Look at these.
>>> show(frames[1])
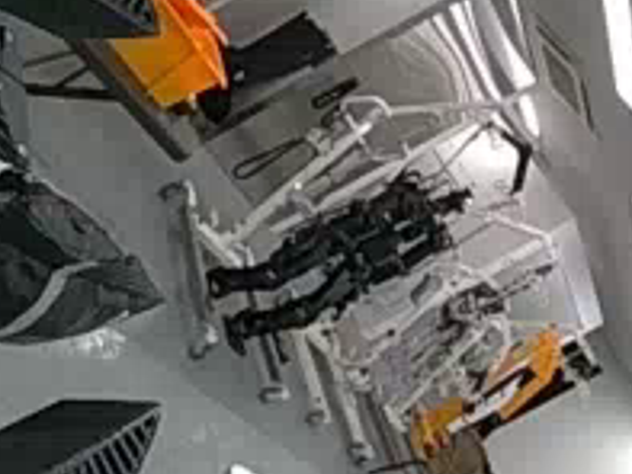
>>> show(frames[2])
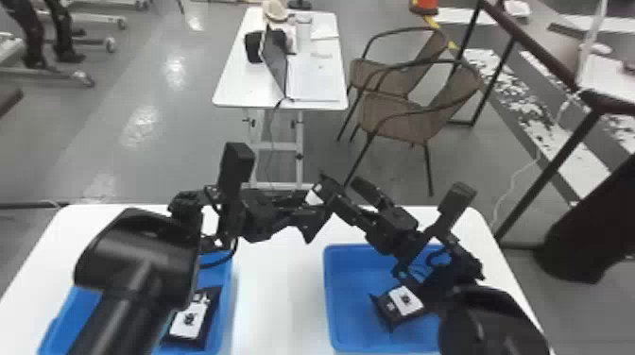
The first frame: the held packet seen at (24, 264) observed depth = 0.2 meters
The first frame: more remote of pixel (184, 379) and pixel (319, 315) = Pixel (319, 315)
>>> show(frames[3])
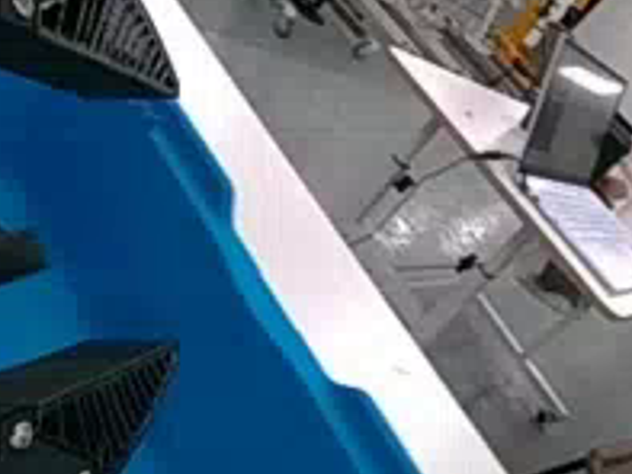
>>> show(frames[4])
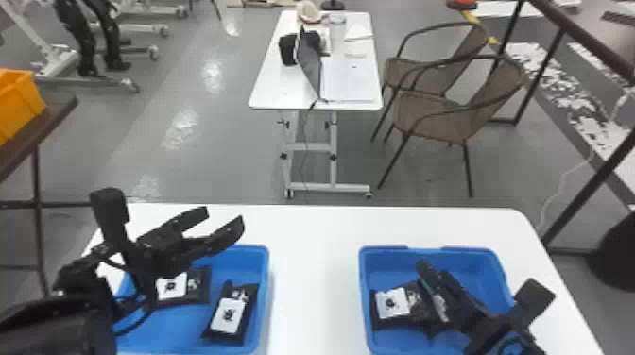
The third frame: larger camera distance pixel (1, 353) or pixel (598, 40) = Pixel (598, 40)
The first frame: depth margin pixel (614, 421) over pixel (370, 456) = 3.4 meters
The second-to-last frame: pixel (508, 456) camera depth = 1.9 meters
